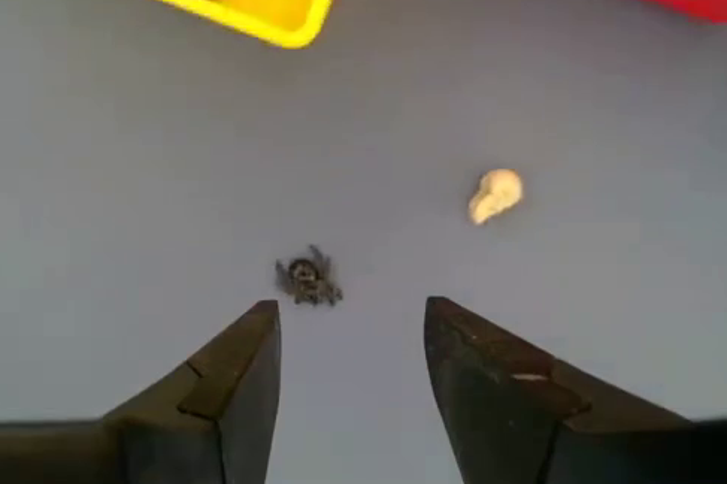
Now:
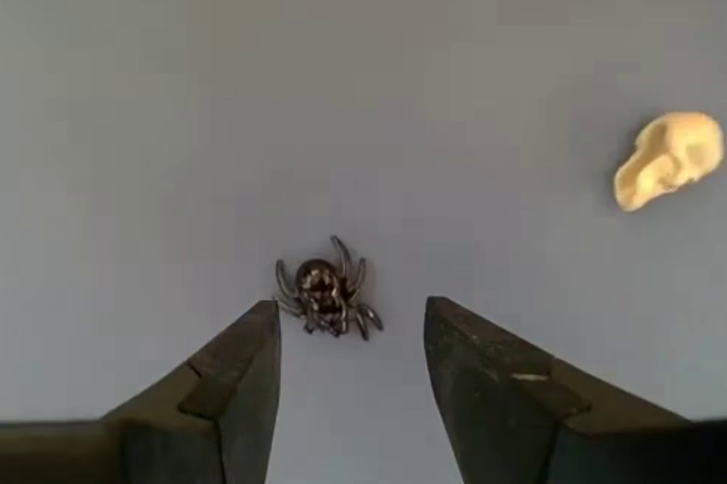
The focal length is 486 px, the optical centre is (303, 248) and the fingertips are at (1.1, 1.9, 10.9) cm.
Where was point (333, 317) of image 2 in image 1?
[312, 293]
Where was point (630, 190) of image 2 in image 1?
[475, 213]
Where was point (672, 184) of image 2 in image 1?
[496, 210]
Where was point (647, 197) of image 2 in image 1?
[484, 217]
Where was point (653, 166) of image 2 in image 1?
[485, 200]
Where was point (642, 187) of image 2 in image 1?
[479, 213]
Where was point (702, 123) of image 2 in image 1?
[509, 176]
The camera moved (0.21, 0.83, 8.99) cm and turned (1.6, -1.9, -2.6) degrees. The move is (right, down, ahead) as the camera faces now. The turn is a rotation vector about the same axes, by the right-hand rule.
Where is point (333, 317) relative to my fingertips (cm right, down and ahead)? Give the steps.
Match in image 1: (312, 293)
Lens distortion: small
Without the rotation = (312, 293) rotated by (-1.6, 1.9, 2.6) degrees = (326, 308)
Shift in y = 308 − 317 = -9 px, too small to triangulate
Estimated depth ≈ 13.6 cm
Right of the camera = (x − centre x) × depth ÷ focal length = (333 − 303) × 13.6 ÷ 486 = 0.8 cm
Down from the camera = (y − centre y) × depth ÷ focal length = (317 − 248) × 13.6 ÷ 486 = 1.9 cm
From the fingertips = (right, down, depth) − fingertips = (0.8, 1.9, 13.6) − (1.1, 1.9, 10.9) = (-0.3, 0.0, 2.7) cm
Between the fingers? no
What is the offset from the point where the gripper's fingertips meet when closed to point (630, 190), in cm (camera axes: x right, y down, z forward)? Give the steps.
Match in image 1: (475, 213)
Lens distortion: small
Without the rotation = (475, 213) rotated by (-1.6, 1.9, 2.6) degrees = (494, 235)
Shift in x = 494 − 630 = -136 px
Pixels from centre = 494 − 303 = 191 px
Depth = (focal length × move right − pixels from centre × move ahead) ÷ shift = (486 × 0.21 − 191 × 8.99) ÷ (-136) = (102.06 − 1717.09) ÷ (-136) = -1615.03 ÷ (-136) = 11.9 cm
Right of the camera = (x − centre x) × depth ÷ focal length = (630 − 303) × 11.9 ÷ 486 = 8.0 cm
Down from the camera = (y − centre y) × depth ÷ focal length = (190 − 248) × 11.9 ÷ 486 = -1.4 cm
From the fingertips = (right, down, depth) − fingertips = (8.0, -1.4, 11.9) − (1.1, 1.9, 10.9) = (6.9, -3.3, 1.0) cm
Between the fingers? no
